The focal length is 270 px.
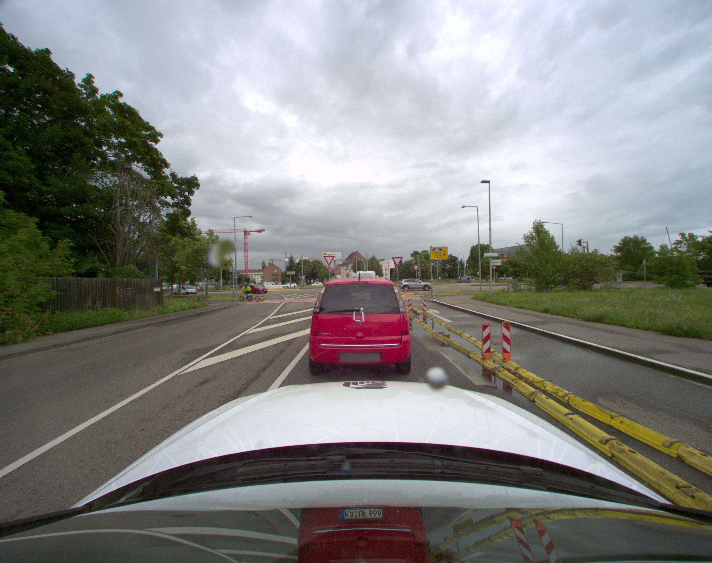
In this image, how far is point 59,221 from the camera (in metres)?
14.1

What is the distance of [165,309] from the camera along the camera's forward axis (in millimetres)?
15767

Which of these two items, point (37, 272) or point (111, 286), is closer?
point (37, 272)

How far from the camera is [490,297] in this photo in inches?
635

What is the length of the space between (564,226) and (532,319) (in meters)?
43.3

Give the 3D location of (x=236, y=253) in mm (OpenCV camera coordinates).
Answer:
(-14819, -3137, 31599)

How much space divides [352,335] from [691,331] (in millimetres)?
7797

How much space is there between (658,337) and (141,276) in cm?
2106

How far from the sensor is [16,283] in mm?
8223

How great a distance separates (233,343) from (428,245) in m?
19.0

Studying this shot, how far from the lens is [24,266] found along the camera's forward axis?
10.0m

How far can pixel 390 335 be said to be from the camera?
405 centimetres

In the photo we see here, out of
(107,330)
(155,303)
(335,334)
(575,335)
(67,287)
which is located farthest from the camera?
(155,303)

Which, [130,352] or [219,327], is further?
[219,327]

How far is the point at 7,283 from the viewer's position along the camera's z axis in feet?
26.8

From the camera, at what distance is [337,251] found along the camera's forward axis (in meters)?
23.4

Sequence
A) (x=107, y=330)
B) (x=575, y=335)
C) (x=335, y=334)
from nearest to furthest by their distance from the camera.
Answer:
(x=335, y=334) → (x=575, y=335) → (x=107, y=330)

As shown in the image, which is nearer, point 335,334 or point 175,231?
point 335,334

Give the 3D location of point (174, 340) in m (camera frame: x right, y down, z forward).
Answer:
(-5.66, 1.80, 8.07)

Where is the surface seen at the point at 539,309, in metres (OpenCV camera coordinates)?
(7.42, 1.21, 11.09)

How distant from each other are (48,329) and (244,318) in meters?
6.43

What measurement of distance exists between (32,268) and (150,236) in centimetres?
747

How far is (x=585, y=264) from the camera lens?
67.5 feet
